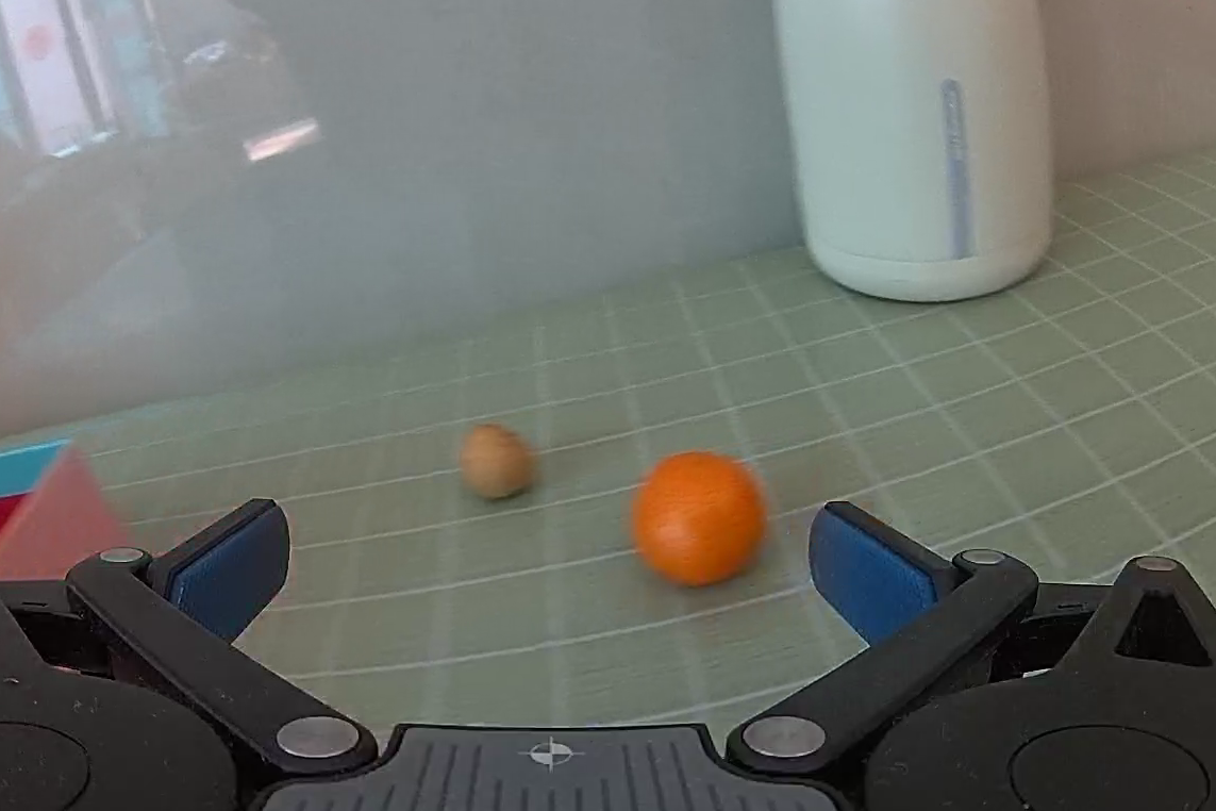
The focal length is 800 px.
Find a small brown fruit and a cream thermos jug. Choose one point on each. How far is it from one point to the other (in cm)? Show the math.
Small brown fruit: at (497, 461), depth ≈ 27.8 cm
Cream thermos jug: at (915, 29), depth ≈ 28.2 cm
Gap in the image plane ≈ 23.5 cm
Depth gap = 28.2 - 27.8 = 0.4 cm
Total distance = √(gap in the image plane² + depth gap²) = √(23.5² + 0.4²) = 23.5 cm
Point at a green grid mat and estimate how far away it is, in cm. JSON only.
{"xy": [1030, 432], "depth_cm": 23.7}
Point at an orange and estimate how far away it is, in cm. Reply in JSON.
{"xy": [699, 518], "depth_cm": 21.5}
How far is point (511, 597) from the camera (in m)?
0.239
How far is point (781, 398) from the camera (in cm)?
30.0
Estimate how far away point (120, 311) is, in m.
0.464
